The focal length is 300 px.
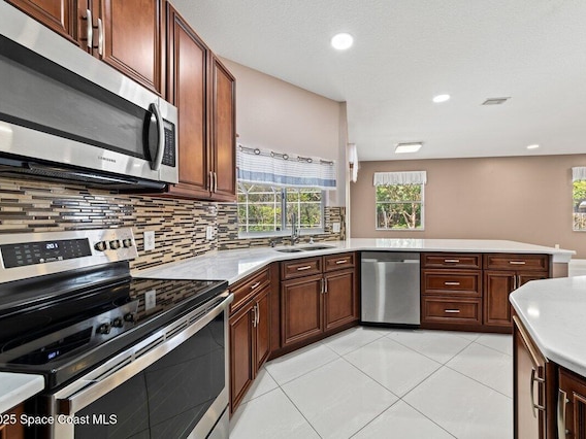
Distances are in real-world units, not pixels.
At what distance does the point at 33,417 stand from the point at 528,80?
162 inches

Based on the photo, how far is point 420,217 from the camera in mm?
6819

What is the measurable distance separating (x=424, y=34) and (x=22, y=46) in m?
2.42

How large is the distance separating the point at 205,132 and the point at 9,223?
1138 mm

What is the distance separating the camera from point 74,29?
1.09m

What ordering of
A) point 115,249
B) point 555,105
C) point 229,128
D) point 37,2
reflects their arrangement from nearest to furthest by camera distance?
point 37,2, point 115,249, point 229,128, point 555,105

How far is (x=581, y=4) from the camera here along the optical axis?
189cm

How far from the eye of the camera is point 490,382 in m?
2.06

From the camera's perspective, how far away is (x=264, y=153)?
10.0 ft

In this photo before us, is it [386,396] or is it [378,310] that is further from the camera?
[378,310]

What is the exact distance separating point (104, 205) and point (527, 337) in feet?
6.30

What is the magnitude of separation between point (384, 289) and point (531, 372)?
215 centimetres

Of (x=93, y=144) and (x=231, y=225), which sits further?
(x=231, y=225)

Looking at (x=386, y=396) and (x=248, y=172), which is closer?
(x=386, y=396)

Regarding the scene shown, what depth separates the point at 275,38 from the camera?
242 centimetres

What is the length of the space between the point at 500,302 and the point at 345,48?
280 centimetres

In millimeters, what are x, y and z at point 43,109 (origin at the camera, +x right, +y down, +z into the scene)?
(-749, -332, 954)

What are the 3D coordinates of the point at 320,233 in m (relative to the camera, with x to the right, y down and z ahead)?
(0.33, 0.17, 3.57)

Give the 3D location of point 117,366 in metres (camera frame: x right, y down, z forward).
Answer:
(-0.47, 0.40, 0.85)

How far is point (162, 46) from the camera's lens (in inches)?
61.9

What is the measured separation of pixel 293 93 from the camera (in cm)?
332

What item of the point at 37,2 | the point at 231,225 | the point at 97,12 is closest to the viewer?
the point at 37,2

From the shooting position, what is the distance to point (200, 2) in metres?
2.07
